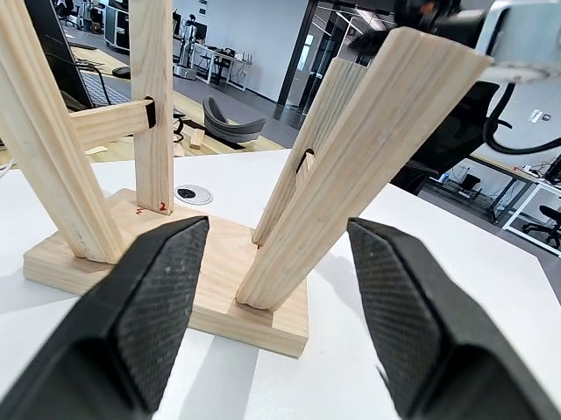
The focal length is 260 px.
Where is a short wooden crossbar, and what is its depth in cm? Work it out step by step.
Position in the image: (109, 123)
Endpoints: (110, 106), (117, 139)
Span in the image = √((117 - 110)² + (139 - 106)²) = 34 px
Physical span ≈ 2.4 cm
Distance from the camera = focal length × physical span / span in the image = 260 × 2.4 / 34 = 18.4 cm
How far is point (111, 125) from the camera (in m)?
0.20
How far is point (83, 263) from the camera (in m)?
0.21
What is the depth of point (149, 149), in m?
0.26
